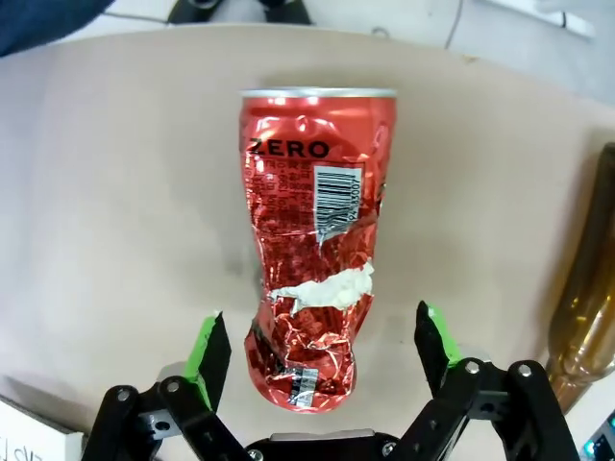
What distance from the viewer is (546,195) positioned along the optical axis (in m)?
0.139

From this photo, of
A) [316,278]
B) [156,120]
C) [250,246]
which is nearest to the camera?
[316,278]

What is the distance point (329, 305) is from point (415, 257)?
5.8cm

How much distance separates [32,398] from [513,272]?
0.427 m

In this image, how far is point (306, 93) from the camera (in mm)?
88

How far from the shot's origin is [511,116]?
126 mm

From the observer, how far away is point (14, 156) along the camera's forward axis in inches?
5.71

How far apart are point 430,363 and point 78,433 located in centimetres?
30.5

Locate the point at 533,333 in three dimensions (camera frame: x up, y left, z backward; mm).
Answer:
(-57, -134, -172)

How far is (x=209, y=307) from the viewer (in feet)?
0.576

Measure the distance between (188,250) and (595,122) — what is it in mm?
209

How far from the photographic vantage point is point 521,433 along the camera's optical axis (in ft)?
0.249

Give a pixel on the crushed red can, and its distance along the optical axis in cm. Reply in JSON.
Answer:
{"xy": [313, 240], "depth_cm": 10.8}

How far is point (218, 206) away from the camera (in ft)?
0.499

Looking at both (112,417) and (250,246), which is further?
(250,246)

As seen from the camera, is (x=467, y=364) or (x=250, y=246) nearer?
(x=467, y=364)

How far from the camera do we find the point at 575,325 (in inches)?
5.56

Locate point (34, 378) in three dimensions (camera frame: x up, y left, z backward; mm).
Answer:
(-131, 253, -233)
